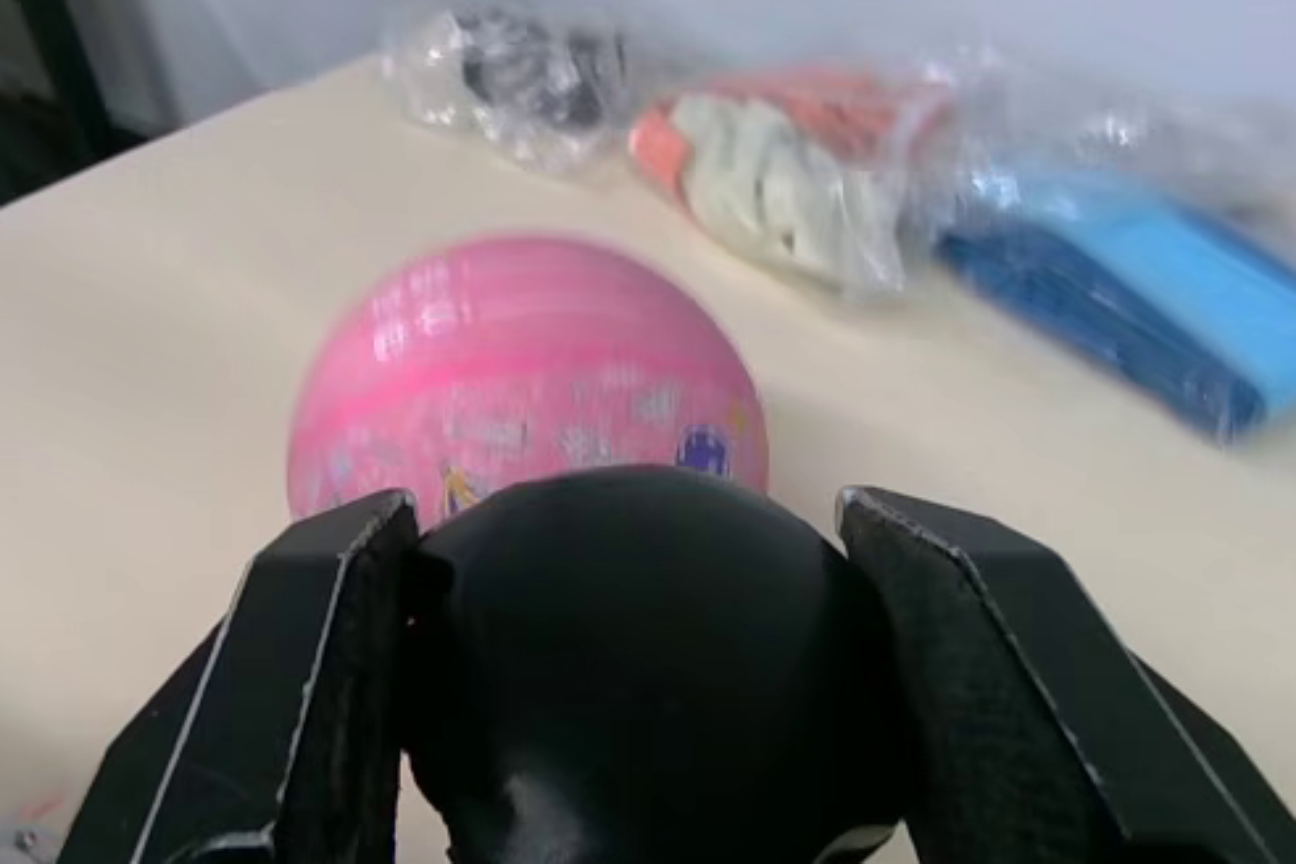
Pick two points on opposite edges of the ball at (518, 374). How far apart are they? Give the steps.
True span: about 15.9 cm
Endpoints: (299, 399), (736, 351)
Apparent span = sqrt((736 - 299)^2 + (399 - 351)^2) = 440 px
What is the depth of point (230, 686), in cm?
6.5
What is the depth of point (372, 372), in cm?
34.5
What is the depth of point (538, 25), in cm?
76.2
